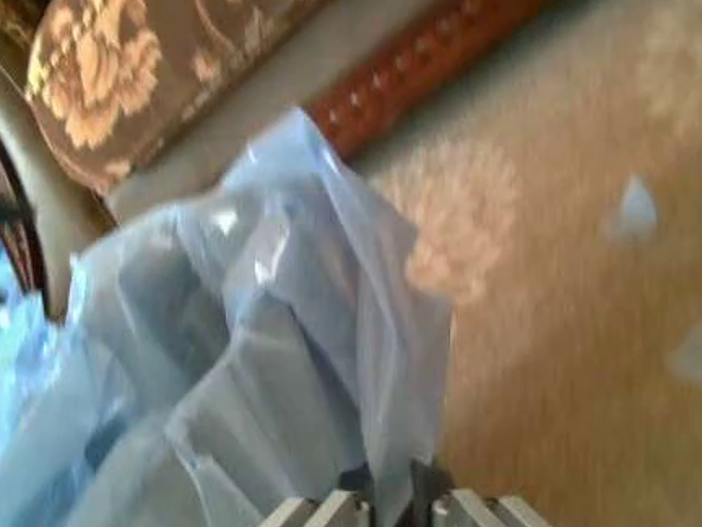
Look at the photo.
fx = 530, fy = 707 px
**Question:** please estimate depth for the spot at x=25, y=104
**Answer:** Depth: 85.1 centimeters.

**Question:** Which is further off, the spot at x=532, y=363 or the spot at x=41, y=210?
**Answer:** My answer is the spot at x=41, y=210.

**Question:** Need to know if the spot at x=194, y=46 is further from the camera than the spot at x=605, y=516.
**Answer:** Yes

